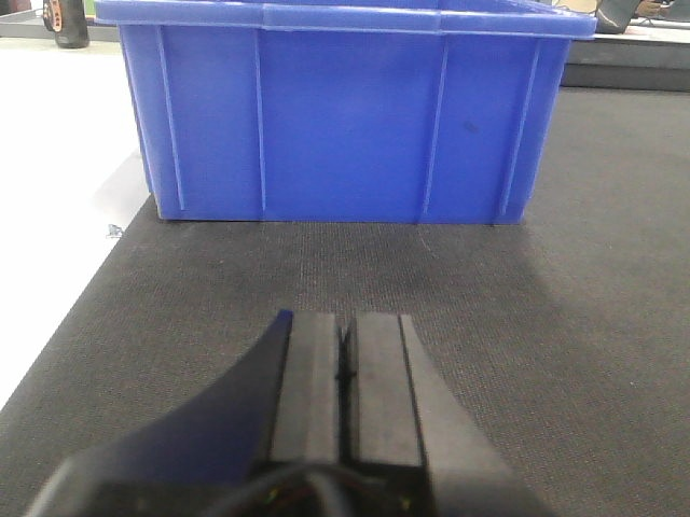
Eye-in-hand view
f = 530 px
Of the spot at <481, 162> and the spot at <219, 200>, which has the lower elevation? The spot at <219, 200>.
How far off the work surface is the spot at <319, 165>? 5.5 cm.
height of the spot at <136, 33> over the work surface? 15.1 cm.
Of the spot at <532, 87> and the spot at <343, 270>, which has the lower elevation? The spot at <343, 270>.
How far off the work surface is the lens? 20.3 cm.
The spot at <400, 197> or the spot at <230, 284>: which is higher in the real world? The spot at <400, 197>.
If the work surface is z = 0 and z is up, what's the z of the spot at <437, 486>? 14.5 cm.
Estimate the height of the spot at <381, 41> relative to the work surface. 15.0 cm.
